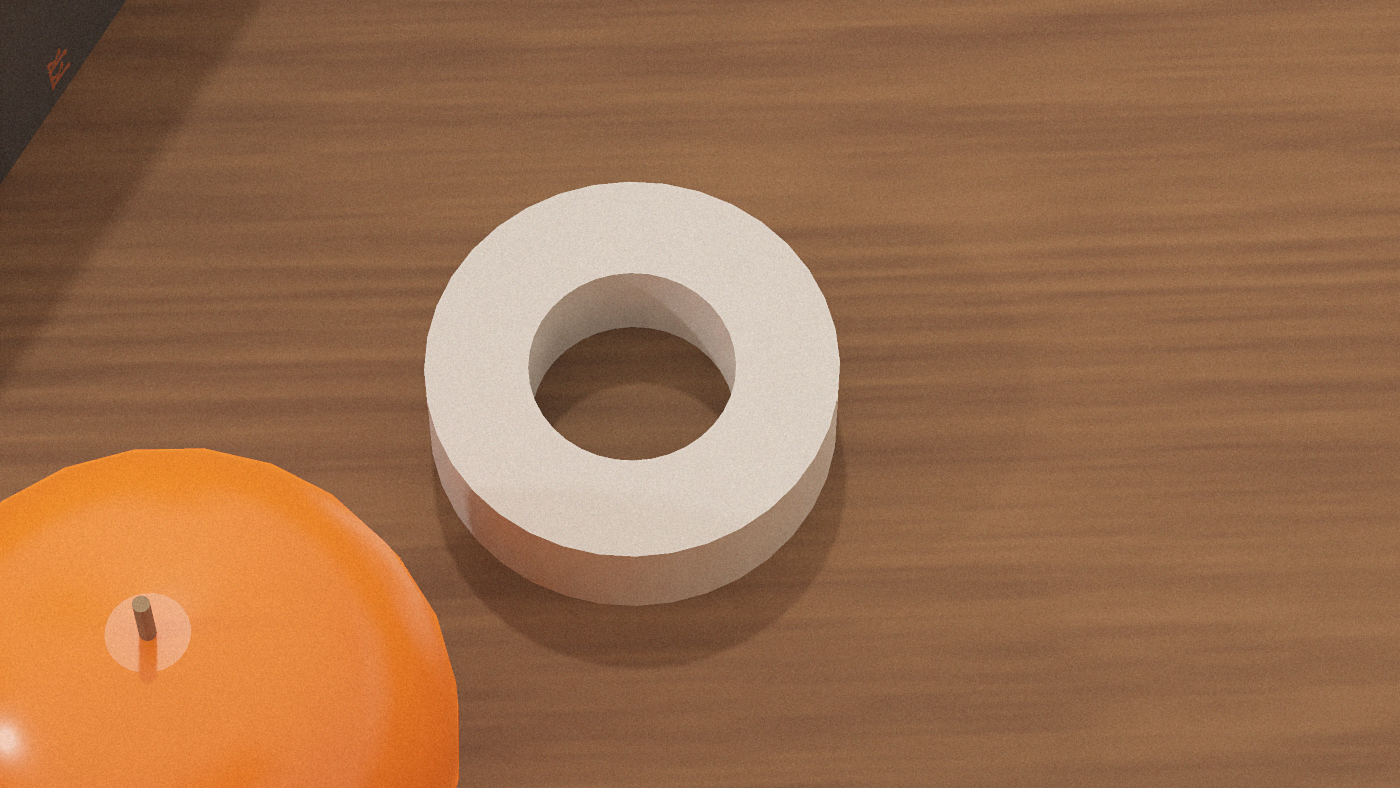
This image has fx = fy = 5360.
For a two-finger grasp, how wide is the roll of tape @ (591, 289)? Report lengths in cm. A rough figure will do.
~6 cm
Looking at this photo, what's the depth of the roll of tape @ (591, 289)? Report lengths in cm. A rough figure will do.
~83 cm
